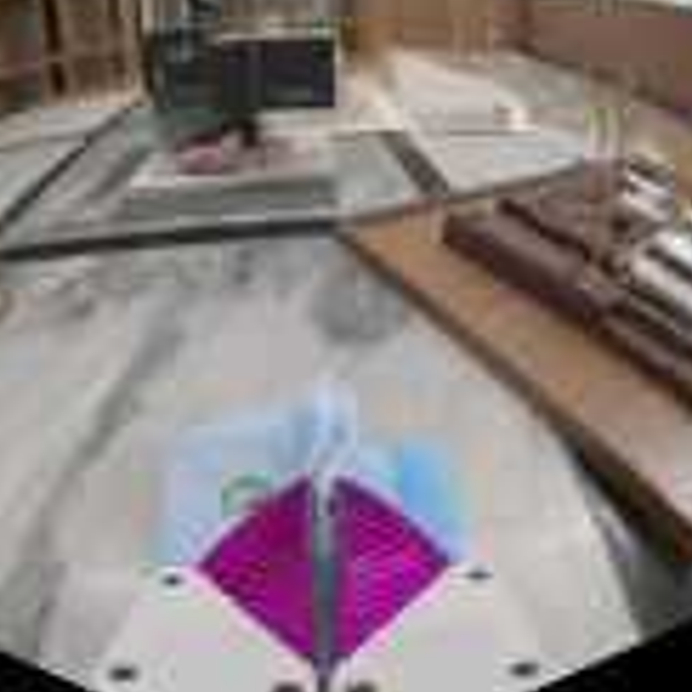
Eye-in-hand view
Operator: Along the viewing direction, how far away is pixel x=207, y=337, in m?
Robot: 0.373 meters
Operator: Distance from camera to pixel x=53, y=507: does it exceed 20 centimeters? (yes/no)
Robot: yes
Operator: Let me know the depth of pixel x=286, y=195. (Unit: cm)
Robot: 57.4 centimeters
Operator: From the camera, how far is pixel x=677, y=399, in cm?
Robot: 29.6 centimeters
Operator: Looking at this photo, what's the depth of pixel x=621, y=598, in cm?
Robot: 20.2 centimeters
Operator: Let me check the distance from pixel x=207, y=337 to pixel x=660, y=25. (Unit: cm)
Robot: 600.2 centimeters
